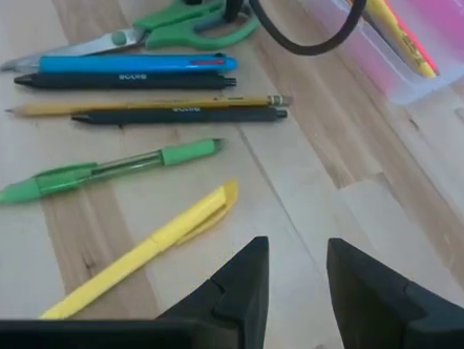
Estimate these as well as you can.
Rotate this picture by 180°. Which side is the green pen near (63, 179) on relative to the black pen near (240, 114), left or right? right
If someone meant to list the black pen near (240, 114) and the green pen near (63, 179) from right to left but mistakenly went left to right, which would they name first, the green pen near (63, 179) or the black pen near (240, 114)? the green pen
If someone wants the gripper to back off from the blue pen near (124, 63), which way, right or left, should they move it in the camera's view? right
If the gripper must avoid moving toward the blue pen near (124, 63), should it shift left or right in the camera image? right
